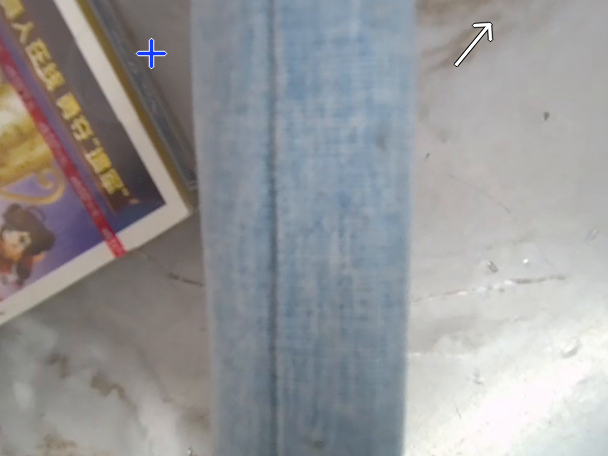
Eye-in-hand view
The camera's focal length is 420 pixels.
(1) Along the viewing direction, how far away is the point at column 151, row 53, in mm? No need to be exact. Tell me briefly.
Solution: Close to 94 millimeters.
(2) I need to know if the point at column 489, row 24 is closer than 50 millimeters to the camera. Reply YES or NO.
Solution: NO
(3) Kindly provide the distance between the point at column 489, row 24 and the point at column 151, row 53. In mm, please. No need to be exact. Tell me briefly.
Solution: roughly 74 millimeters
